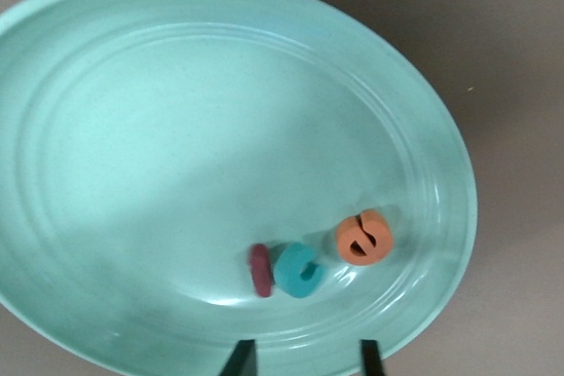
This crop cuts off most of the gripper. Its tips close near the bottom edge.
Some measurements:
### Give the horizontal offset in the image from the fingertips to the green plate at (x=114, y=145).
left: 72 millimeters

